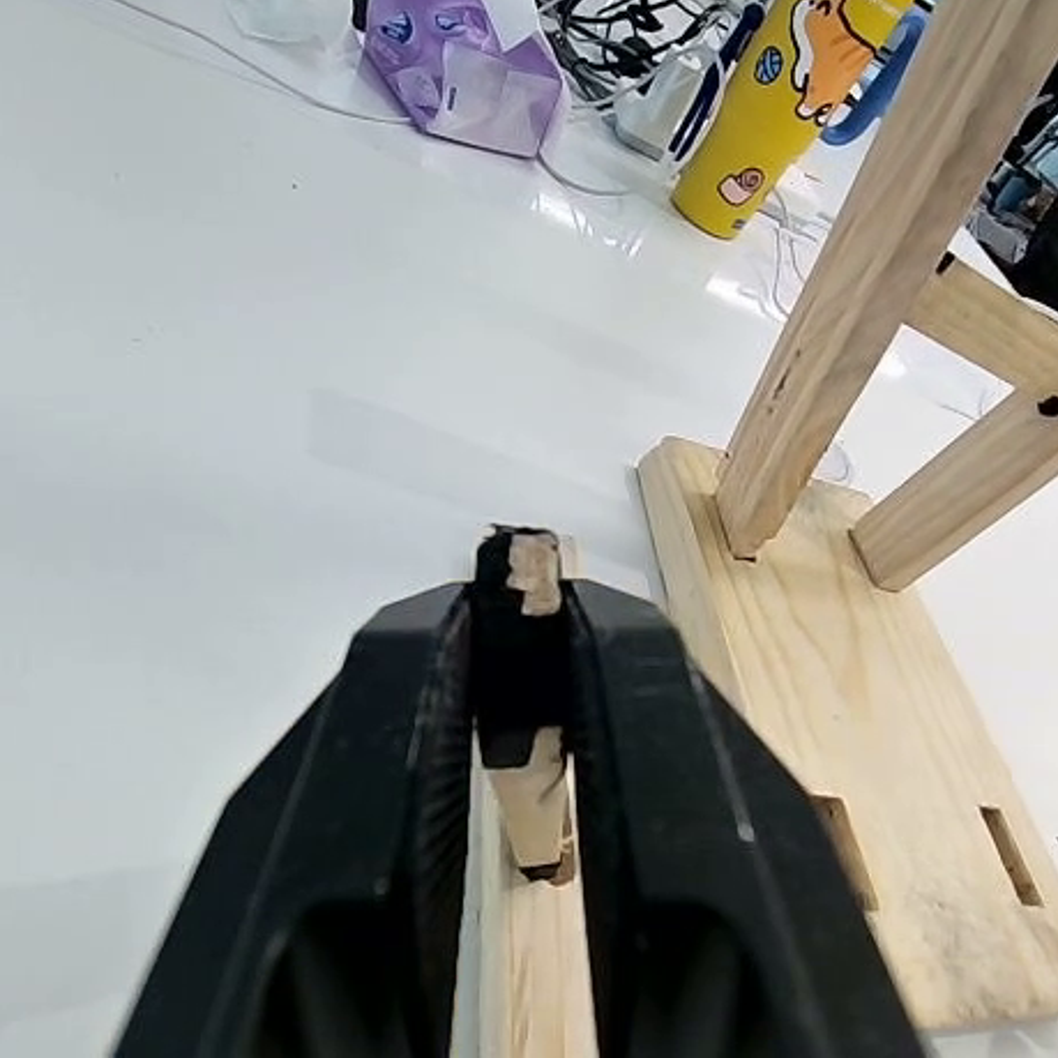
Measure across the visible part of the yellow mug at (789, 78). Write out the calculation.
True size ≈ 7.8 cm
Edges: (747, 49), (834, 110)
Apparent size = sqrt((834 - 747)^2 + (110 - 49)^2) = 106 px
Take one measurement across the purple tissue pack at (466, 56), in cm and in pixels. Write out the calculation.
True size ≈ 13.4 cm
Edges: (366, 47), (556, 64)
Apparent size = sqrt((556 - 366)^2 + (64 - 47)^2) = 191 px
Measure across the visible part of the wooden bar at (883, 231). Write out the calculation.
True size ≈ 3.3 cm
Edges: (844, 210), (937, 261)
Apparent size = sqrt((937 - 844)^2 + (261 - 210)^2) = 106 px
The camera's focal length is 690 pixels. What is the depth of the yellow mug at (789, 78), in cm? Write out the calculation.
Depth = focal length * true size / apparent size = 690 * 7.8 / 106 = 50.8 cm
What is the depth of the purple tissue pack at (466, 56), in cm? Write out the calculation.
Depth = focal length * true size / apparent size = 690 * 13.4 / 191 = 48.4 cm
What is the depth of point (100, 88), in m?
0.349
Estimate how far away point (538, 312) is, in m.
0.399
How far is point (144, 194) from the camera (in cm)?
31.4
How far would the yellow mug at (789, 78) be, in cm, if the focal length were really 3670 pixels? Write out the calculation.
Depth = focal length * true size / apparent size = 3670 * 7.8 / 106 = 270.1 cm
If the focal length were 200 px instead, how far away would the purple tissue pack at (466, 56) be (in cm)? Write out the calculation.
Depth = focal length * true size / apparent size = 200 * 13.4 / 191 = 14.0 cm
